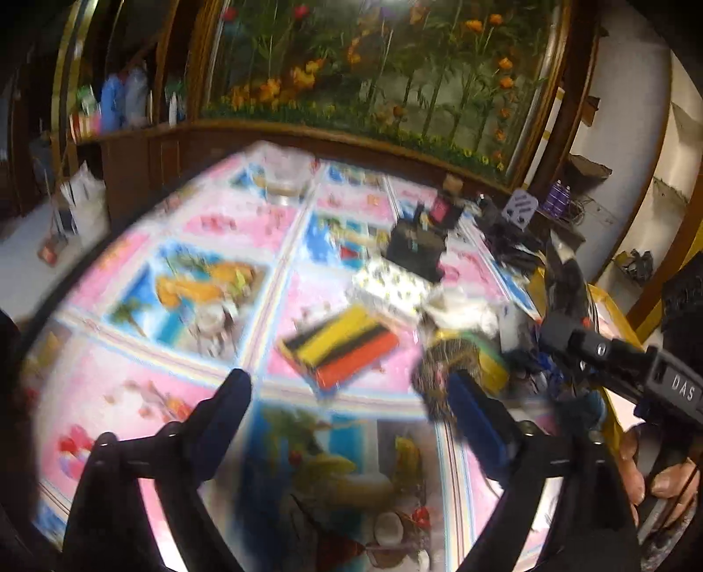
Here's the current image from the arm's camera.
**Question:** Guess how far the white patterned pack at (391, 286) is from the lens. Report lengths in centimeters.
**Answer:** 25.2 cm

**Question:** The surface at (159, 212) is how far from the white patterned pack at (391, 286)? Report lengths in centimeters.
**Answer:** 31.1 cm

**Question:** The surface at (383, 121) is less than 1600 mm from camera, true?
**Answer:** yes

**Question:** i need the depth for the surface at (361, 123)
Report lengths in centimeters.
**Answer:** 116.3 cm

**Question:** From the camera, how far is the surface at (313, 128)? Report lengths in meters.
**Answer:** 1.130 m

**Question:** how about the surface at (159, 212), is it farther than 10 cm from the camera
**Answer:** yes

